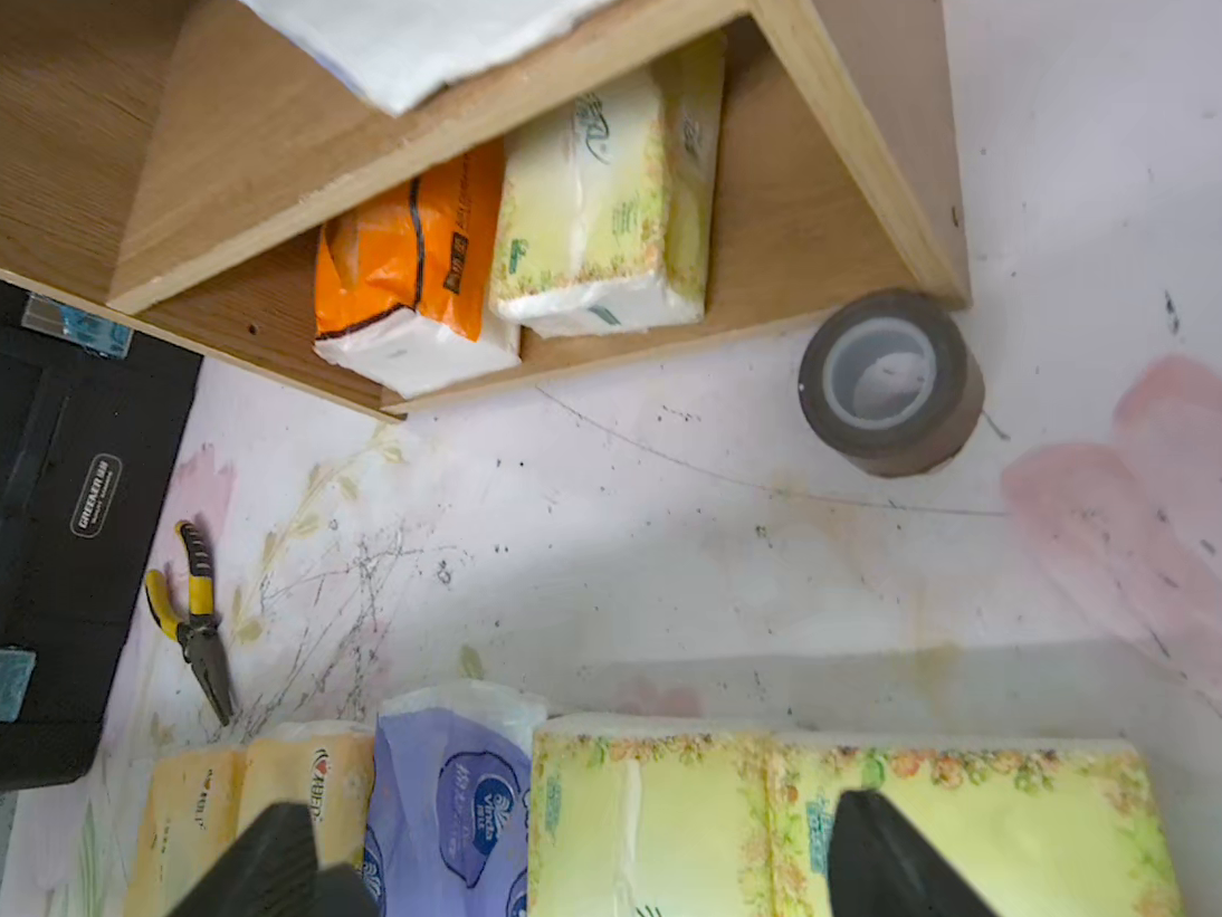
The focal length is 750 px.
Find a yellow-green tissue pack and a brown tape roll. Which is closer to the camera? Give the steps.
Yellow-green tissue pack: pixel (601, 244), depth: about 30.5 cm
Brown tape roll: pixel (891, 383), depth: about 25.9 cm
Comparison: 25.9 < 30.5
Closer to the camera: brown tape roll
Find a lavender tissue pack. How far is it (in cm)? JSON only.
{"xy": [445, 867], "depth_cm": 29.0}
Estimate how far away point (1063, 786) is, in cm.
17.9
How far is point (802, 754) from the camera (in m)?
0.22
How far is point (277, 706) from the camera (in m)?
0.46
